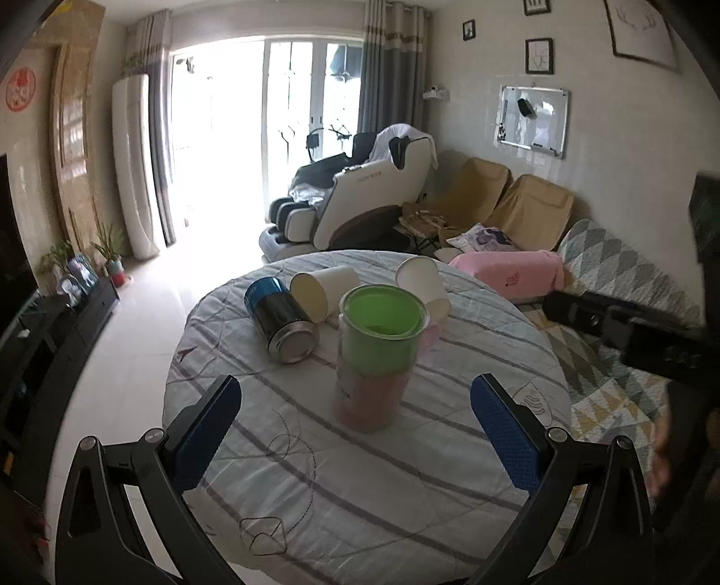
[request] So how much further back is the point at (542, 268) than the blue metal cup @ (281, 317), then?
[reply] 69.2 centimetres.
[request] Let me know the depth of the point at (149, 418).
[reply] 87.8 centimetres.
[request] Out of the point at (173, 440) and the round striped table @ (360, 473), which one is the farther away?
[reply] The round striped table @ (360, 473).
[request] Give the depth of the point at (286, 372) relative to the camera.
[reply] 31.5 centimetres.
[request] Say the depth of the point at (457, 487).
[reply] 19.8 centimetres.
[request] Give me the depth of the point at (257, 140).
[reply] 240.5 centimetres.
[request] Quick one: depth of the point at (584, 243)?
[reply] 93.4 centimetres.
